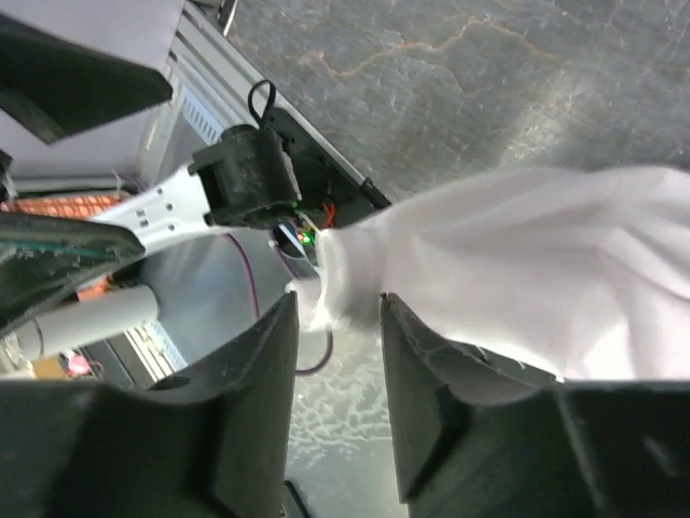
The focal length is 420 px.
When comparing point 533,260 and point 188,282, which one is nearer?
point 533,260

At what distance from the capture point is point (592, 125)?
1.041ft

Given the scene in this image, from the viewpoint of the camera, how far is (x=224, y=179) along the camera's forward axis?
1.173ft

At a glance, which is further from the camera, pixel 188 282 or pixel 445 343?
pixel 188 282

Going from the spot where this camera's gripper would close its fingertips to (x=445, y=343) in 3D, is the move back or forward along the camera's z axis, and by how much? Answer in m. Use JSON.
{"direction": "back", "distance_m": 0.051}

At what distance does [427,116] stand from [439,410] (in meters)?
0.368

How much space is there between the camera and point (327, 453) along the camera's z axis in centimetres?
54.9

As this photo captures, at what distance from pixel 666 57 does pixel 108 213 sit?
1.487ft

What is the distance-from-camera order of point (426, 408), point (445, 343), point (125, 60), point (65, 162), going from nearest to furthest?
point (426, 408), point (445, 343), point (125, 60), point (65, 162)

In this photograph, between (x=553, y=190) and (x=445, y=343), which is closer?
(x=445, y=343)

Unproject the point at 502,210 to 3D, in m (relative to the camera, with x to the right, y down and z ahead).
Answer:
(0.118, -0.037, 0.312)

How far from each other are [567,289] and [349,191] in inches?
9.16

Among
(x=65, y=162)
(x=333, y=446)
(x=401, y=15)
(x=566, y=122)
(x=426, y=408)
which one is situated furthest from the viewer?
(x=65, y=162)

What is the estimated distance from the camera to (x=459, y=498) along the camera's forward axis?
0.213 ft

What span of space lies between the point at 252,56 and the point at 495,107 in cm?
30.3

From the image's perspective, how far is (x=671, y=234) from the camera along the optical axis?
0.276 m

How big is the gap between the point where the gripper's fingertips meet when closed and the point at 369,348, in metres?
0.340

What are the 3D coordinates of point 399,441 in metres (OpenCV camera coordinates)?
(0.014, 0.046, 0.107)

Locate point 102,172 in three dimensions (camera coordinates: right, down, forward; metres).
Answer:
(-0.380, -0.138, 0.656)

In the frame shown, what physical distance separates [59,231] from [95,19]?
1.678 ft

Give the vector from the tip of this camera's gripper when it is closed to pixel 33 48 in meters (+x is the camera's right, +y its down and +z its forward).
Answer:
(-0.124, -0.103, 0.020)

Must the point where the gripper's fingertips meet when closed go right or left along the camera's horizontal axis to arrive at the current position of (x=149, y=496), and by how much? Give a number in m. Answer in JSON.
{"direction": "left", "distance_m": 0.018}

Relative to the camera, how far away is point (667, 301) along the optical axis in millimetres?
281

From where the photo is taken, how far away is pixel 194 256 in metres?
0.643

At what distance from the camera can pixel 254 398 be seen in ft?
0.249

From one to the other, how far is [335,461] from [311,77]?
18.46 inches

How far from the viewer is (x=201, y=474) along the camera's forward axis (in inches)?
2.24
